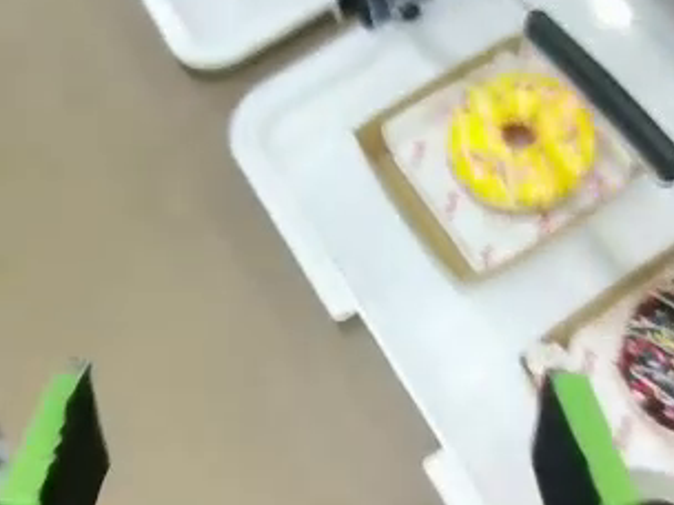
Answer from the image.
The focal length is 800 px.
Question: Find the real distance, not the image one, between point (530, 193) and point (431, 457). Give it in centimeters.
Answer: I get 17.0 cm.

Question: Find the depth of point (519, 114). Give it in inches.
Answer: It's about 19.7 in away.

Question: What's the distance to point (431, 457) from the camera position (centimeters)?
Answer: Estimated at 43.3 cm.

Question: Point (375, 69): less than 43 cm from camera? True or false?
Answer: false

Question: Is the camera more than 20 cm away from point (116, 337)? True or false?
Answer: true

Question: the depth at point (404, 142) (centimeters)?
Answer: About 52.2 cm.

